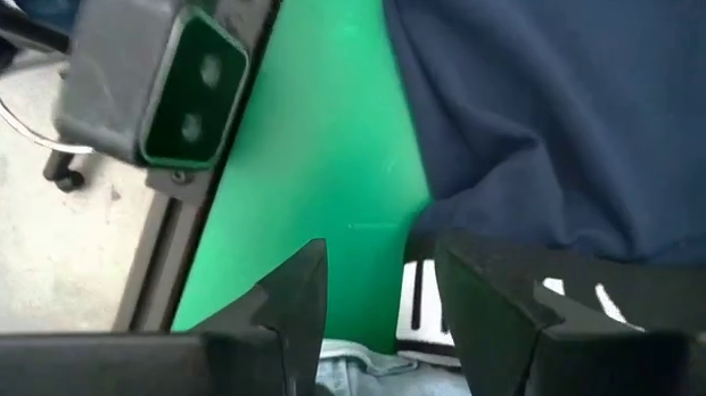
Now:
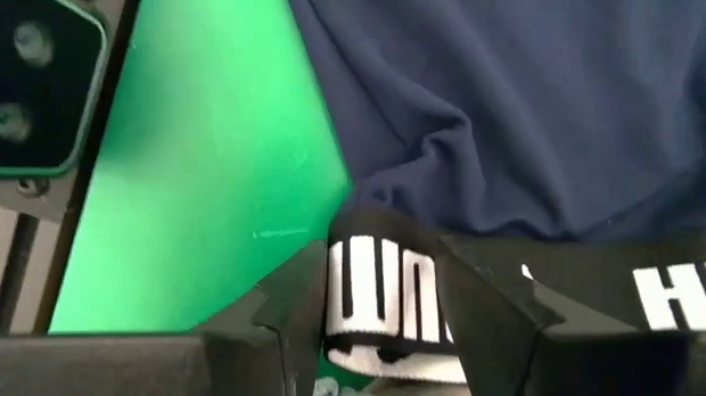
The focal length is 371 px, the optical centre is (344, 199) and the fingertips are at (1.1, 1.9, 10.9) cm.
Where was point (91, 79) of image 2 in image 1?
[236, 94]
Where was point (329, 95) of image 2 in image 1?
[418, 119]
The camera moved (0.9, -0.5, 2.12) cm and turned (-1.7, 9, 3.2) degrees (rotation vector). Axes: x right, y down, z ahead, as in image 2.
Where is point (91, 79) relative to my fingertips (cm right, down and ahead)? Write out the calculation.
Same point in image 1: (236, 94)
Lens distortion: small
Corrected for the turn = (236, 94) rotated by (1.7, -9, -3.2) degrees = (161, 83)
Disparity in x = 161 - 91 = 70 px
Pixels from centre = 161 - 344 = -183 px
Depth = (focal length · move right - pixels from centre · move ahead) / disparity = (371 · 0.9 - (-183) · 2.12) / 70 = (333.9 - (-387.96)) / 70 = 721.86 / 70 = 10.3 cm
Right of the camera = (x - centre x) · depth / focal length = (91 - 344) · 10.3 / 371 = -7.0 cm
Down from the camera = (y - centre y) · depth / focal length = (79 - 199) · 10.3 / 371 = -3.3 cm
From the fingertips = (right, down, depth) - fingertips = (-7.0, -3.3, 10.3) - (1.1, 1.9, 10.9) = (-8.1, -5.2, -0.6) cm
Between the fingers? no
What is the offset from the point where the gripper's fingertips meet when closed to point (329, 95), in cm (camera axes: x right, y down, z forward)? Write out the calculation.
Same point in image 1: (418, 119)
Lens distortion: small
Corrected for the turn = (418, 119) rotated by (1.7, -9, -3.2) degrees = (354, 107)
Disparity in x = 354 - 329 = 25 px
Pixels from centre = 354 - 344 = 10 px
Depth = (focal length · move right - pixels from centre · move ahead) / disparity = (371 · 0.9 - 10 · 2.12) / 25 = (333.9 - 21.2) / 25 = 312.7 / 25 = 12.5 cm
Right of the camera = (x - centre x) · depth / focal length = (329 - 344) · 12.5 / 371 = -0.5 cm
Down from the camera = (y - centre y) · depth / focal length = (95 - 199) · 12.5 / 371 = -3.5 cm
From the fingertips = (right, down, depth) - fingertips = (-0.5, -3.5, 12.5) - (1.1, 1.9, 10.9) = (-1.6, -5.4, 1.6) cm
Between the fingers? no
